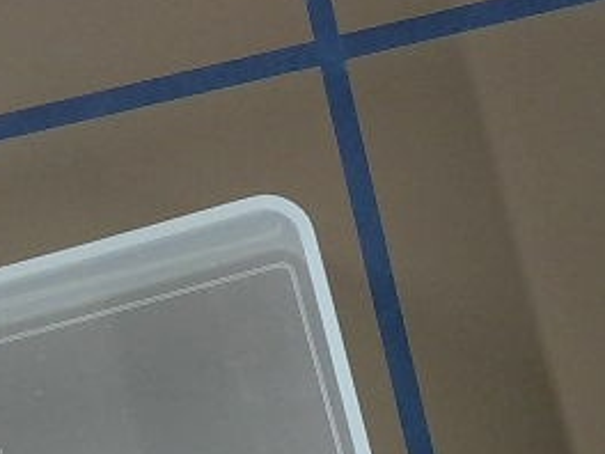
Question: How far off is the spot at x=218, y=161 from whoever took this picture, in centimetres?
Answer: Approx. 41.9 cm.

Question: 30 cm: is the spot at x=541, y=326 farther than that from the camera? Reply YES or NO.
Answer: YES.

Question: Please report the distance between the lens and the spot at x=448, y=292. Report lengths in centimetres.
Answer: Approx. 41.0 cm.

